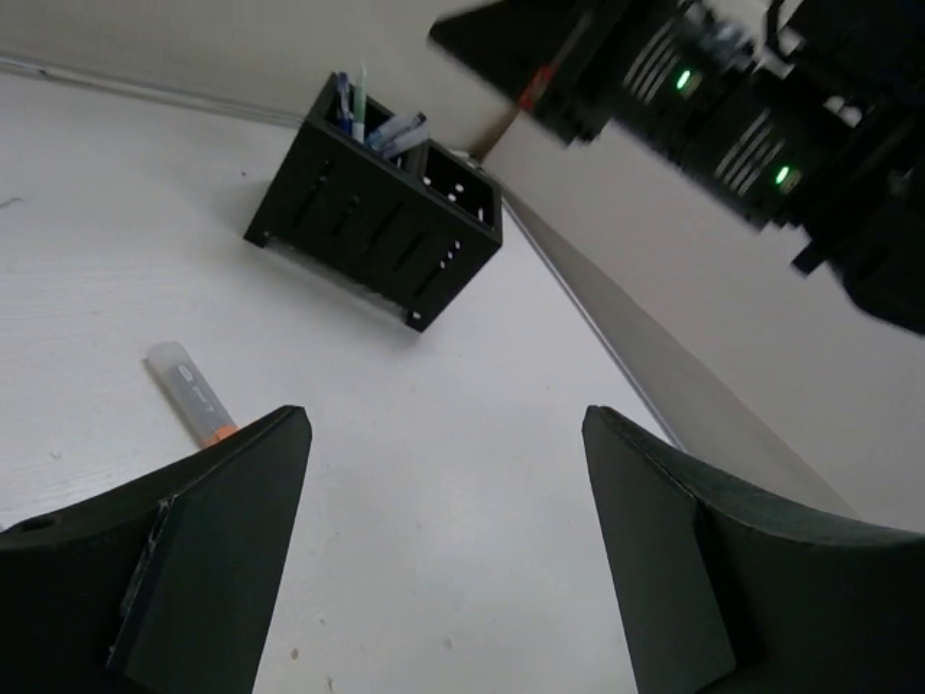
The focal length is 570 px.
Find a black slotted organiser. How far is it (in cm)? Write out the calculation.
Pixel: (380, 201)
Edges: (290, 148), (491, 255)
Size in pixels = √((491 - 290)² + (255 - 148)²) = 228 px
Actual size ≈ 18.7 cm
Distance = focal length · actual size / size in pixels = 570 · 18.7 / 228 = 46.8 cm
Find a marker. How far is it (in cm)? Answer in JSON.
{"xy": [190, 393], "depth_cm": 36.9}
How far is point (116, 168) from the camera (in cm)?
45.4
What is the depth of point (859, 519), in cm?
69.3
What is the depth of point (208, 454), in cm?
10.6
